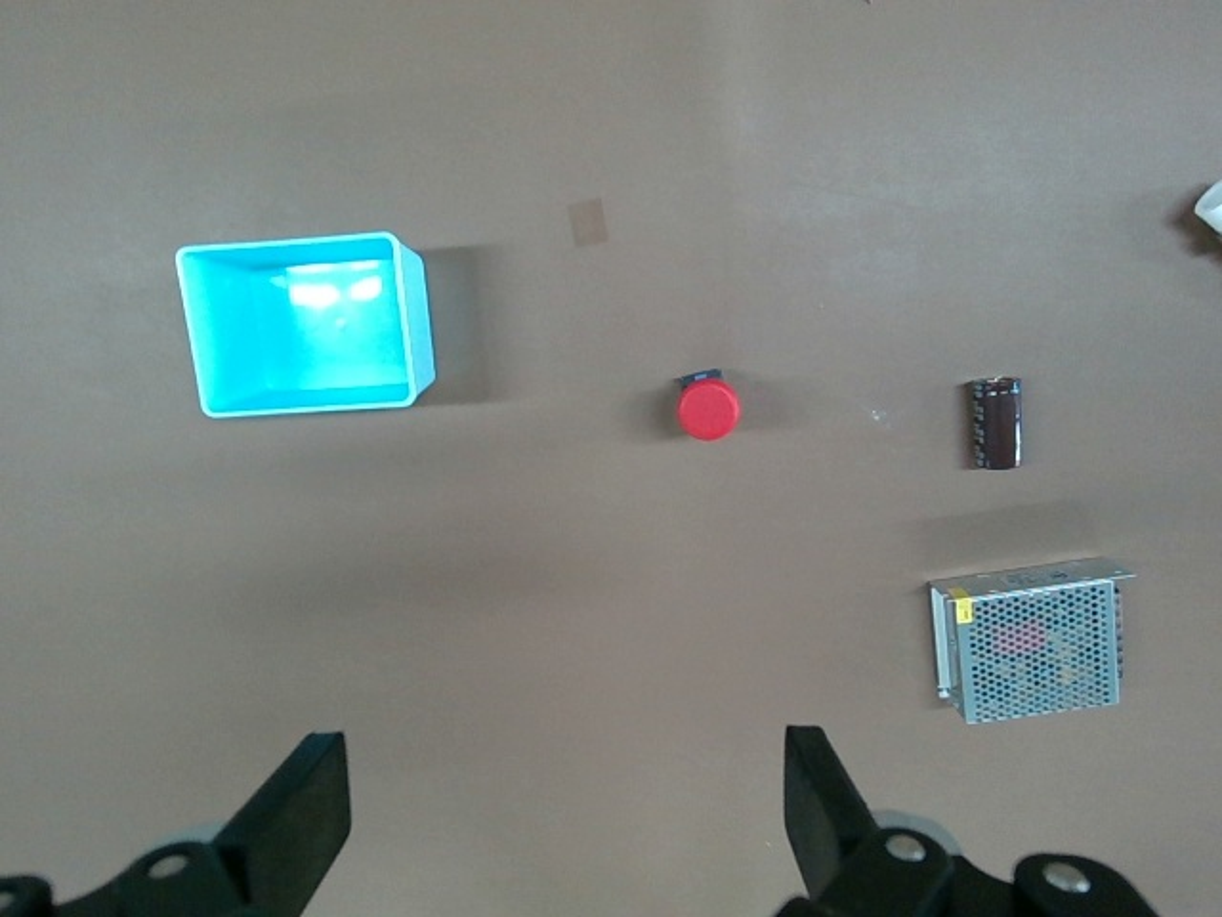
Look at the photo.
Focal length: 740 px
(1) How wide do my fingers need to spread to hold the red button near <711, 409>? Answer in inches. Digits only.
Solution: 1.5
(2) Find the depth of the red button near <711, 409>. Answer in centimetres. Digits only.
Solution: 46.2
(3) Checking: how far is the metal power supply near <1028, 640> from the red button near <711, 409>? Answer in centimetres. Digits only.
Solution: 29.2
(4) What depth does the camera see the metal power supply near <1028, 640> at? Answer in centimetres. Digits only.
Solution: 52.6
